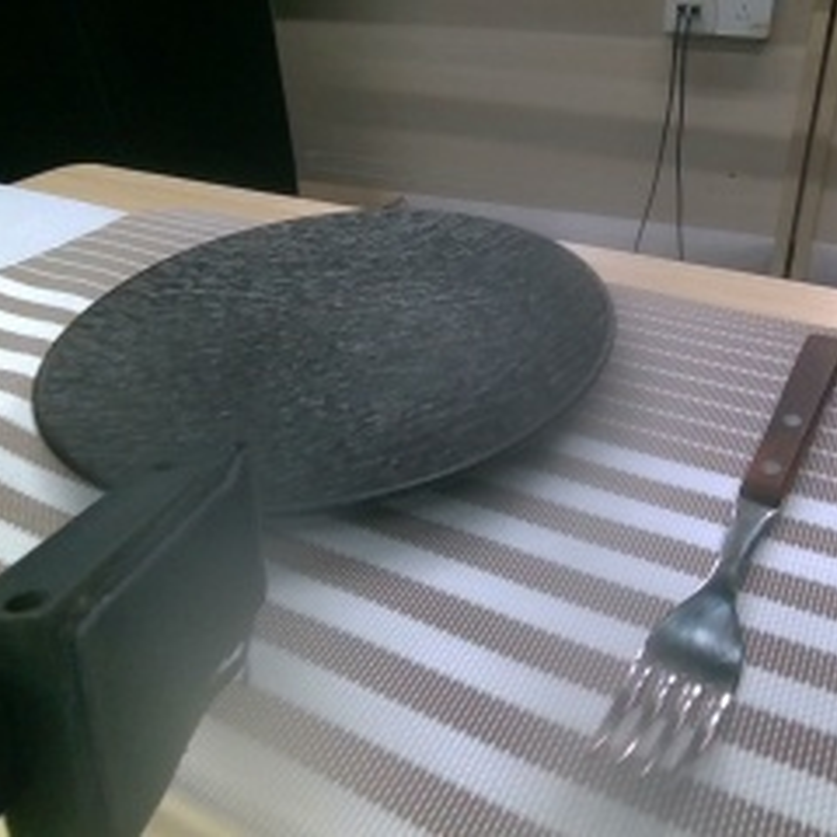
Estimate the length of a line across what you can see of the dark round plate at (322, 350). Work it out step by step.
Real span ~ 19.8 cm
Edge pixels: (37, 417), (612, 303)
Span in the image = sqrt((612 - 37)**2 + (417 - 303)**2) = 586 px
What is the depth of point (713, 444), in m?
0.255
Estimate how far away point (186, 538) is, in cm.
7.3
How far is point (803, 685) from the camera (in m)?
0.180
